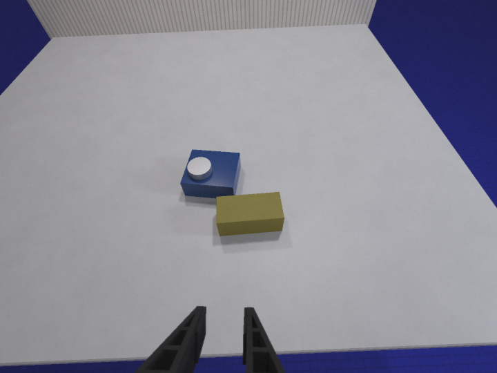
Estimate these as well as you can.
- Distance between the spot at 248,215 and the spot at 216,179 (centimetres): 9.2
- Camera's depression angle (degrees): 54
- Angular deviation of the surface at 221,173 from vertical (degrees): 90
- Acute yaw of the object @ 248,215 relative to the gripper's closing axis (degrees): 6
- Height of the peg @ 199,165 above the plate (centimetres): 1.4
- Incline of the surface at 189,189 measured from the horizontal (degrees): 90
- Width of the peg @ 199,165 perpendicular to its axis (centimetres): 4.0
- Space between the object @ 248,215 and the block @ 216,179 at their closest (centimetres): 1.9
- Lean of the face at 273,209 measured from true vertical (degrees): 90
